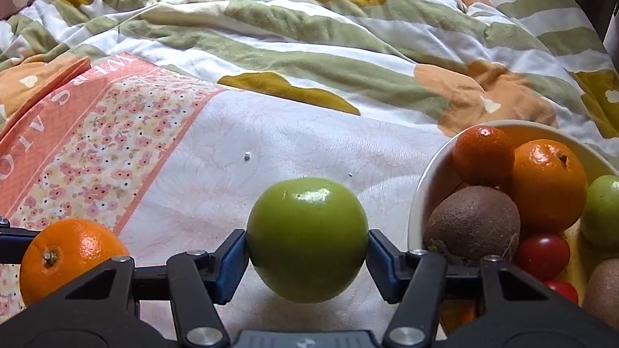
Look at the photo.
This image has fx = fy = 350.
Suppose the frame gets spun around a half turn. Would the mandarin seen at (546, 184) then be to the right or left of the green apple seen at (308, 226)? left
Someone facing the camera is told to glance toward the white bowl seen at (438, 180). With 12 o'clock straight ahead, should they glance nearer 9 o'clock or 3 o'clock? 9 o'clock
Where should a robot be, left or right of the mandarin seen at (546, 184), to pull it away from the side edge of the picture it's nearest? left
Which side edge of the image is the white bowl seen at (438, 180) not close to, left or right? left
